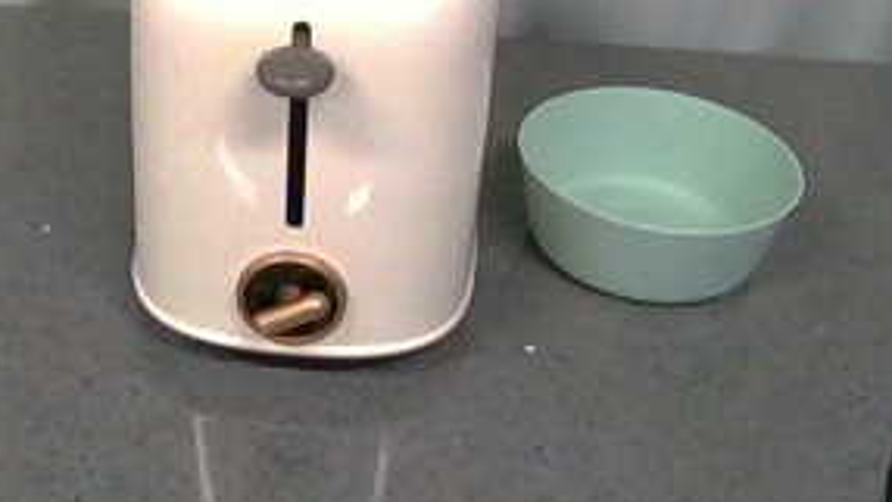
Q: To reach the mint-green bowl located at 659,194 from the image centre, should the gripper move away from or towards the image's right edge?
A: Towards.
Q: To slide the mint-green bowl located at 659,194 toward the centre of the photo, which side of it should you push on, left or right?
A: Right.
